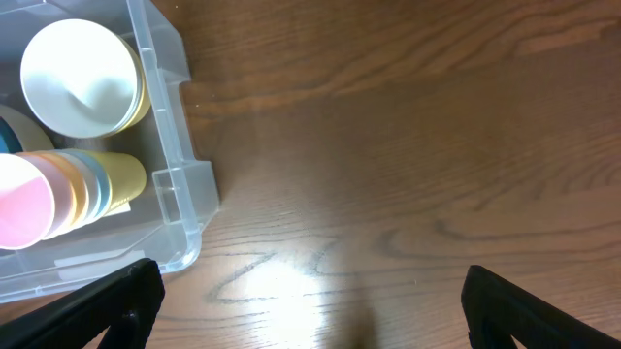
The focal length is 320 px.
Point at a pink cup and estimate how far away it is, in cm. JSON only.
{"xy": [26, 195], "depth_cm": 24.2}
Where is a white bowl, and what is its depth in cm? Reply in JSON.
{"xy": [81, 74], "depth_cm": 34.4}
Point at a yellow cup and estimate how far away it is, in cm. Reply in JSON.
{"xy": [123, 168], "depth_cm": 34.6}
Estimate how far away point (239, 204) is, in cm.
40.6
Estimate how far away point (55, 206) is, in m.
0.243
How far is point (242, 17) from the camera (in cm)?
37.9
